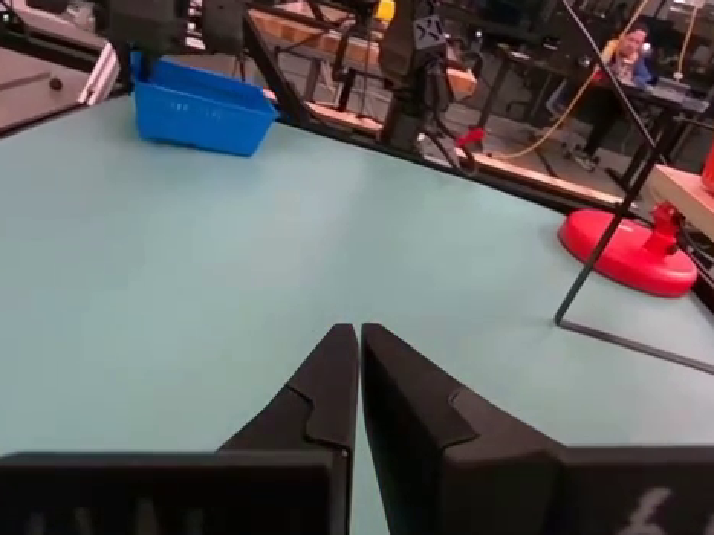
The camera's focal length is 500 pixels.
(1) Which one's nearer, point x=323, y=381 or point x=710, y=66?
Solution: Going with point x=323, y=381.
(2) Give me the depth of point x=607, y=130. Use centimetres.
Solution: Looks like 359.5cm.
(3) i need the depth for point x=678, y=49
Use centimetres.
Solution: The camera is 372.8cm from point x=678, y=49.
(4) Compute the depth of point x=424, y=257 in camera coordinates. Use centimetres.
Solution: Maybe 46.6cm.
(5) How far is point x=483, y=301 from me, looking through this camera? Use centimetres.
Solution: 43.2cm, roughly.
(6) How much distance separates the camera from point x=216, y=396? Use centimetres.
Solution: Roughly 26.6cm from the viewpoint.
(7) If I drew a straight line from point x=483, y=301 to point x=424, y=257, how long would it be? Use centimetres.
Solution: The distance is about 6.8cm.
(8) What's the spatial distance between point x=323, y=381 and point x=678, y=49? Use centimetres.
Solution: 458.9cm
